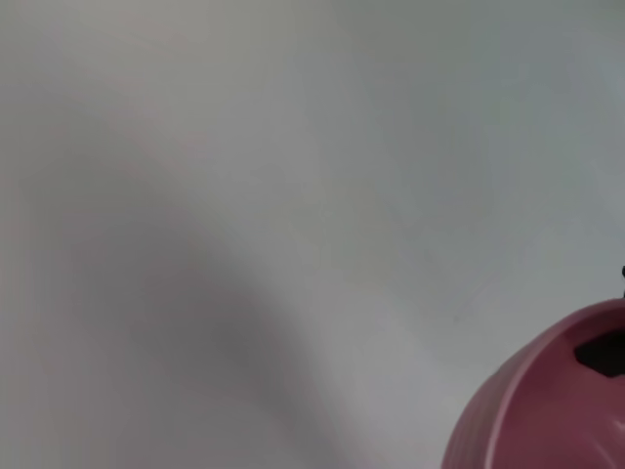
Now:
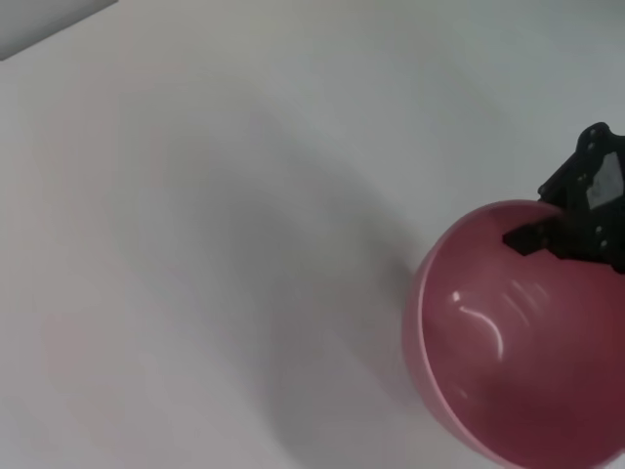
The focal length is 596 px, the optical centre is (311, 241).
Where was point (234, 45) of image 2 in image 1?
out of view
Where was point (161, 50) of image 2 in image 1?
out of view
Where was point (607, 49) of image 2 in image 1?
out of view
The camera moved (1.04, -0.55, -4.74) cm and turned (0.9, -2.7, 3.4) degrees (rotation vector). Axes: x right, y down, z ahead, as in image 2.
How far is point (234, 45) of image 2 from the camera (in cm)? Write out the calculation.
Match in image 1: out of view, so can't triangulate
Depth ≈ 44.5 cm
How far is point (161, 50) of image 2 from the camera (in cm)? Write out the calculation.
Match in image 1: out of view, so can't triangulate
Depth ≈ 43.1 cm
